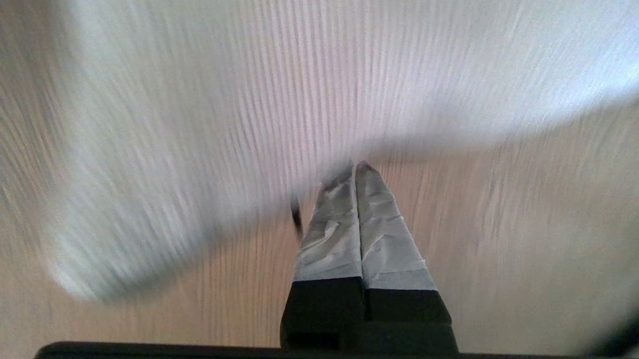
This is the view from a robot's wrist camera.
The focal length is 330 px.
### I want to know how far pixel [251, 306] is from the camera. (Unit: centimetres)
35.5 cm

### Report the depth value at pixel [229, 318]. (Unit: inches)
13.7 in

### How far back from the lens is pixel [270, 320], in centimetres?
37.5 cm

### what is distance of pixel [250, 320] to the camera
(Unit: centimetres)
36.3 cm

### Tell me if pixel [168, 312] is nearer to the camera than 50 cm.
yes

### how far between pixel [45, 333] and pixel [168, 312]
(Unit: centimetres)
9.0 cm

